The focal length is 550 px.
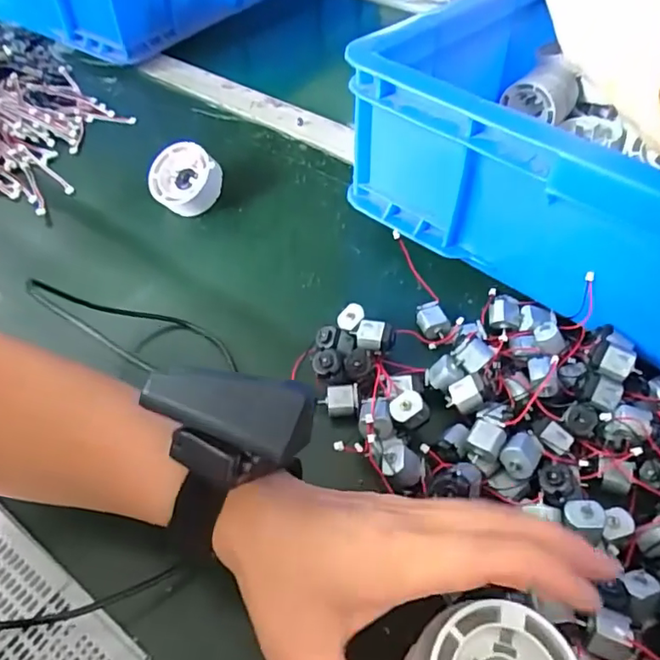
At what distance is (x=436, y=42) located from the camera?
0.385m

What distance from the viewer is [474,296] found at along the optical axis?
1.319 feet

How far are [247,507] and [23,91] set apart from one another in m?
0.517

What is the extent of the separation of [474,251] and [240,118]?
0.288m

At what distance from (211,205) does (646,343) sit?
0.333m

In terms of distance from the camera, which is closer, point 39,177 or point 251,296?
point 251,296

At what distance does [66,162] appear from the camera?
0.507 metres

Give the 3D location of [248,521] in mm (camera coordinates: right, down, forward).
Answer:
(-33, 77, 231)

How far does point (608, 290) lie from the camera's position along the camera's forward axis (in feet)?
1.063

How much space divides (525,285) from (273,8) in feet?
2.142

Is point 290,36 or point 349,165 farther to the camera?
point 290,36

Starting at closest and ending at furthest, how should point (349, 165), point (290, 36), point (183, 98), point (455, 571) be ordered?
1. point (455, 571)
2. point (349, 165)
3. point (183, 98)
4. point (290, 36)

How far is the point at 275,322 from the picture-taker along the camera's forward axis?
40.8 centimetres

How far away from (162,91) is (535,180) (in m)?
0.433

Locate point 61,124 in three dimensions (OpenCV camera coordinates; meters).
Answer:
(-0.258, -0.199, 0.530)

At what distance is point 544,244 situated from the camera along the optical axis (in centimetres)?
33.6

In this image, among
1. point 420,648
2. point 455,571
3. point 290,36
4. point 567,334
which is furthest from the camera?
point 290,36

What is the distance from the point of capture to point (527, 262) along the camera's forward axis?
1.174ft

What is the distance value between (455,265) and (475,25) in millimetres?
182

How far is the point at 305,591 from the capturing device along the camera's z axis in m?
0.209

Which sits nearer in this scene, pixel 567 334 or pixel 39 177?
pixel 567 334

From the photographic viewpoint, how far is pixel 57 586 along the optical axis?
0.300m

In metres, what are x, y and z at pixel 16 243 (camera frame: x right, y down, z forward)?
(-0.254, -0.071, 0.454)
